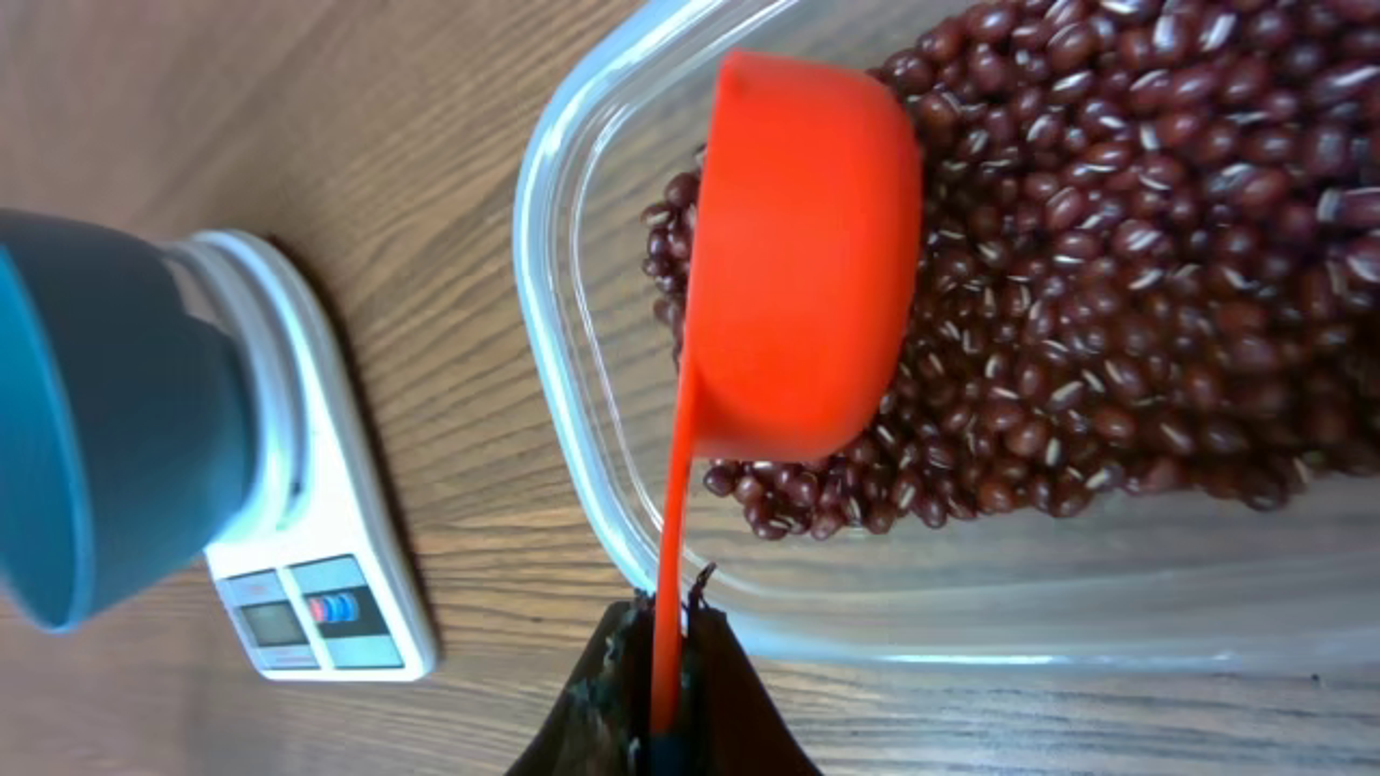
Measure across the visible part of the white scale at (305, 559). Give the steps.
Actual size ≈ 21.3 cm
Edge pixels: (198, 234), (347, 679)
Apparent size = √((347 - 198)² + (679 - 234)²) = 469 px
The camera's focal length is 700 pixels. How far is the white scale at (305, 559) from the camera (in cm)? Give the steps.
Distance = focal length × actual size / apparent size = 700 × 21.3 / 469 = 31.8 cm
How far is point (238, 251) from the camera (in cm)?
29.7
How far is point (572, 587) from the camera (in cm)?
25.6
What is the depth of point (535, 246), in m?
0.138
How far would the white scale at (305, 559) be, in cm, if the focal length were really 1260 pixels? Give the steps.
Distance = focal length × actual size / apparent size = 1260 × 21.3 / 469 = 57.2 cm
